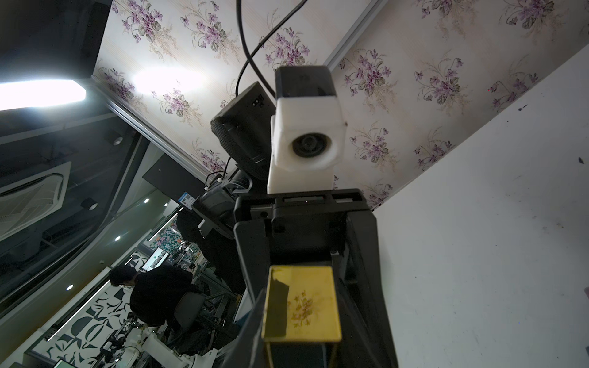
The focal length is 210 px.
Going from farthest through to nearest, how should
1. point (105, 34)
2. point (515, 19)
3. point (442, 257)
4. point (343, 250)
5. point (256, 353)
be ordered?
point (105, 34), point (515, 19), point (442, 257), point (343, 250), point (256, 353)

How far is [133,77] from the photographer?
2.096ft

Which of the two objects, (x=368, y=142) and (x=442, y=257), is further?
(x=368, y=142)

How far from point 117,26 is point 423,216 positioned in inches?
37.31

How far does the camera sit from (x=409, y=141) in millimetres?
630

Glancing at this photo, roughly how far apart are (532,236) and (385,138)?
394 mm

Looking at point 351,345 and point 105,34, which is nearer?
point 351,345

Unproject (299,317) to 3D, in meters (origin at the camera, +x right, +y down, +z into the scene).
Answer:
(0.001, 0.041, 0.068)

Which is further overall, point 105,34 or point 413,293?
point 105,34

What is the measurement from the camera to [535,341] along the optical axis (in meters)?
0.25

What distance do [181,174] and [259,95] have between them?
776 mm

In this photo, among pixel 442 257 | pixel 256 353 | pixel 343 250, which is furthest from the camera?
pixel 442 257

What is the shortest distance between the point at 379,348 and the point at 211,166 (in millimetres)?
735

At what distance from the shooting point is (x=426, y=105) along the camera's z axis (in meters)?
0.58

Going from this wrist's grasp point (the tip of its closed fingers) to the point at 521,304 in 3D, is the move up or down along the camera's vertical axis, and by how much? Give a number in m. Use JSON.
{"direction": "down", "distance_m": 0.101}

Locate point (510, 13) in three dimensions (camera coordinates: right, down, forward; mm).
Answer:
(502, -370, 483)

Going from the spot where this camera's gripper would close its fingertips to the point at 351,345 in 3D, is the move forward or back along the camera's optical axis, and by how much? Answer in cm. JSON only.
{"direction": "back", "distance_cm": 3.0}

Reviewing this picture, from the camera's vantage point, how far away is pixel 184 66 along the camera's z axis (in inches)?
23.87

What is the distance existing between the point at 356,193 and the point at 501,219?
367 millimetres

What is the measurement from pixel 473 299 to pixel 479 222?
135mm

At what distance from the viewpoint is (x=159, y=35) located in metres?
0.58

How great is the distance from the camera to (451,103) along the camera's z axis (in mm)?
575

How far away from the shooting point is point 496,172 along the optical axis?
1.360ft

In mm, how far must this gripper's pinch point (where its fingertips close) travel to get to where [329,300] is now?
30

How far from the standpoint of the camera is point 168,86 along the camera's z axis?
0.64 meters

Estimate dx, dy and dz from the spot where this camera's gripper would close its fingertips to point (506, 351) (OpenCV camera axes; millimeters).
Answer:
(264, 149, 165)

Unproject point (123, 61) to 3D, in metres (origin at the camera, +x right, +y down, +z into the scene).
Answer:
(-0.524, -0.340, 0.623)
